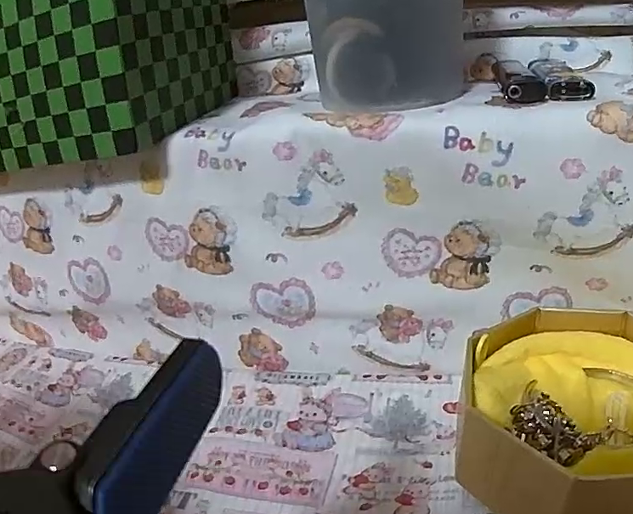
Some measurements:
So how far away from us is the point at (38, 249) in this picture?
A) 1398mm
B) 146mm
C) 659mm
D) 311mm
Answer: D)
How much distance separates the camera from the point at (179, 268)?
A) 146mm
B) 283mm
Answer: B)
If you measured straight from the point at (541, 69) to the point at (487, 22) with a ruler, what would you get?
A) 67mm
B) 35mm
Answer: A)
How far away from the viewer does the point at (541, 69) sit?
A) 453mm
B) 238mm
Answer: B)
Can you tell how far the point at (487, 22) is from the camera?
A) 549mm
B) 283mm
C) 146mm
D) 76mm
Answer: B)
